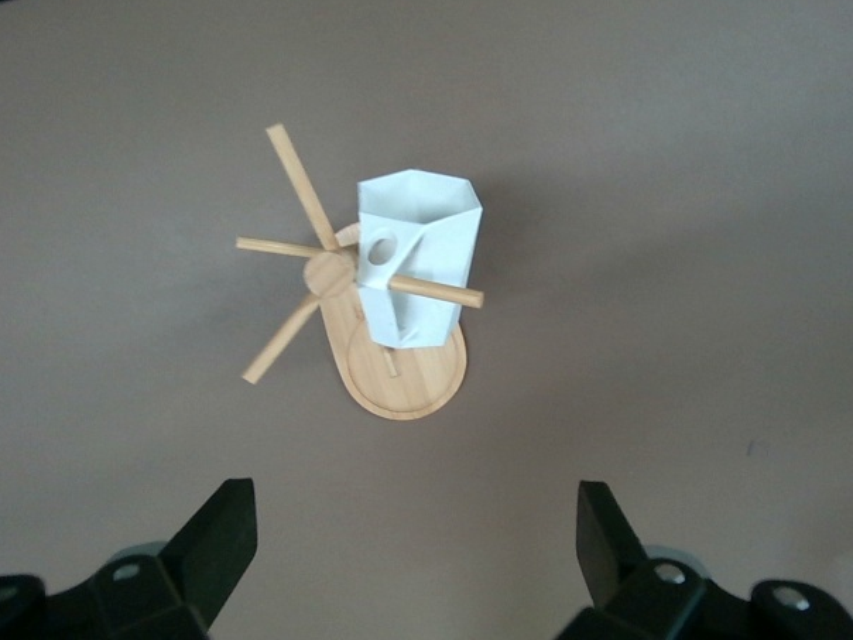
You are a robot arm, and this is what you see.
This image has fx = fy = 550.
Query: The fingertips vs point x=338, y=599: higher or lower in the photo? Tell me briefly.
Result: The fingertips are higher in the photo.
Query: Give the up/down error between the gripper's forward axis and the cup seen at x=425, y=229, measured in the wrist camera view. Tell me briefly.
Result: Estimate: 9.3 cm up.
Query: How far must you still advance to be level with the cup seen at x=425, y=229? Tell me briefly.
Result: 16.7 cm ahead.
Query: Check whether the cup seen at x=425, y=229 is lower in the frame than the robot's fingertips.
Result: No.
